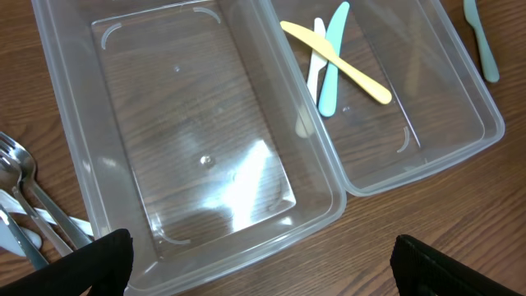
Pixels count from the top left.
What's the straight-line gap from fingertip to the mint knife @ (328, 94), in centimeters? It's 27.4 centimetres.
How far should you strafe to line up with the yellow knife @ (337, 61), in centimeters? I'd say 9.4 centimetres right.
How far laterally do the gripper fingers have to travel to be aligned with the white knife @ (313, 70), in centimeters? It comes to 6.3 centimetres right.
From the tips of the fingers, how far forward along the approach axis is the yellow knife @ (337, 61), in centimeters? Still 28.8 centimetres.
